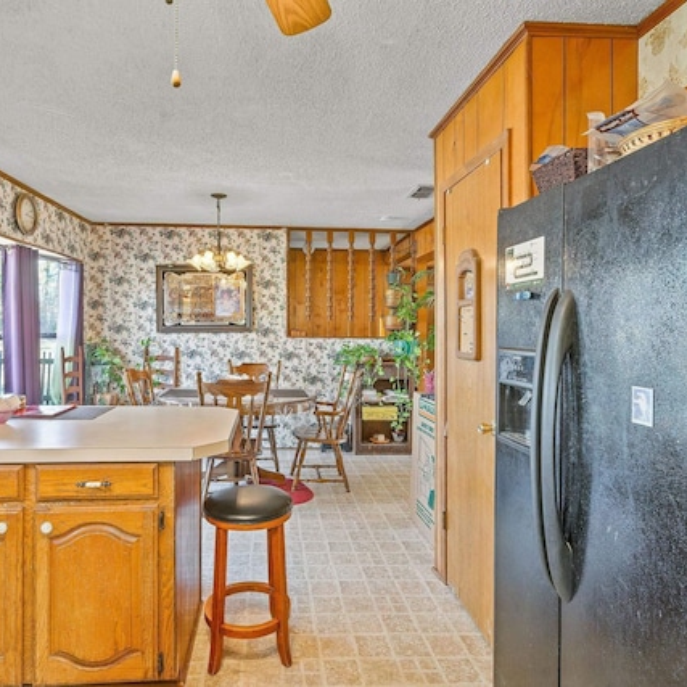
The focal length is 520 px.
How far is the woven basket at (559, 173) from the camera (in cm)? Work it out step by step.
Edge pixels: (533, 180), (587, 153)
Real span ≈ 16.5 cm
Span in pixels = √((587 - 533)² + (180 - 153)²) = 60 px
Depth = focal length · real span / span in pixels = 520 · 16.5 / 60 = 143.0 cm
